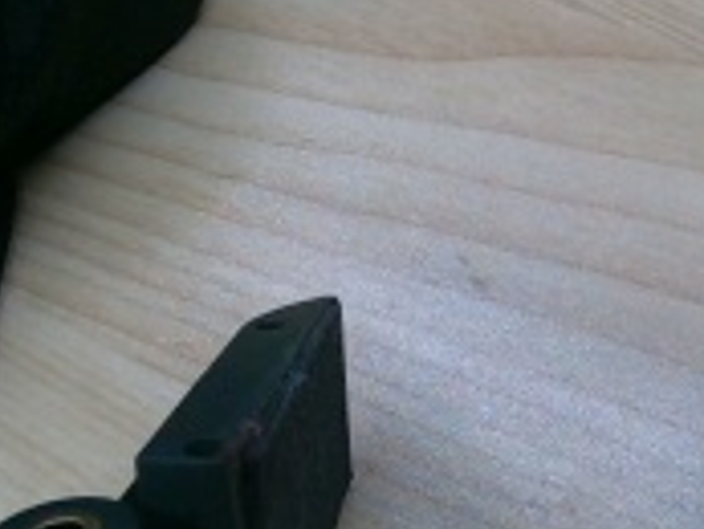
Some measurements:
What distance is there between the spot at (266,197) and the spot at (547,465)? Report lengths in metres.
roughly 0.061 m

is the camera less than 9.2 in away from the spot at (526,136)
Yes.

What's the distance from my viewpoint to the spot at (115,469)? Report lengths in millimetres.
The spot at (115,469) sits about 120 mm away.

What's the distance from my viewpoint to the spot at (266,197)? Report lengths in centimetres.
Approximately 14.2 cm.

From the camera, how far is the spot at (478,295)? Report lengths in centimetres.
Its depth is about 12.6 cm.

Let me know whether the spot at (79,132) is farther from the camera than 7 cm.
Yes.

